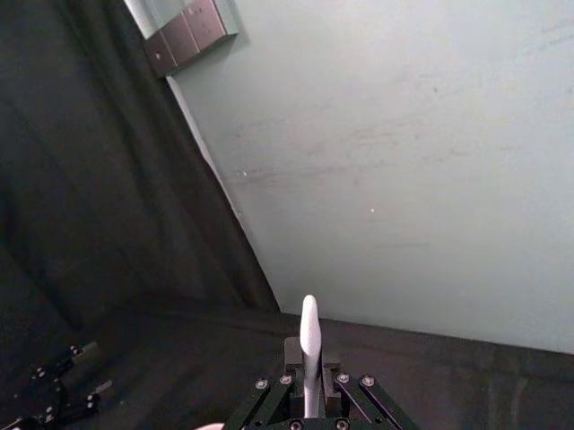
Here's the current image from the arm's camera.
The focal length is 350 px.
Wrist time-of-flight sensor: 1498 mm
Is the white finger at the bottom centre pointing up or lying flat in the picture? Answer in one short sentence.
The white finger is pointing up in the picture.
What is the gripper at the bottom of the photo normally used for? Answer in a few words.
Grasping and holding objects
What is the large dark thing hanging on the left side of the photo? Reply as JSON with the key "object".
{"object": "curtain"}
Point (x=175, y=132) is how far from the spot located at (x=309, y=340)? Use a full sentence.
The actual distance between the spot located at (x=309, y=340) and point (x=175, y=132) is close to 0.841 metres.
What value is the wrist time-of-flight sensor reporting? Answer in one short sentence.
The wrist time-of-flight sensor reads 1498 mm.
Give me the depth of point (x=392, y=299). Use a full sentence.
From where the picture was taken, point (x=392, y=299) is about 0.849 metres away.
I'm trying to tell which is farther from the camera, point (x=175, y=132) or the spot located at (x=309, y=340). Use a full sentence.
Ranking point (x=175, y=132) and the spot located at (x=309, y=340) by depth, the farther comes out as point (x=175, y=132).
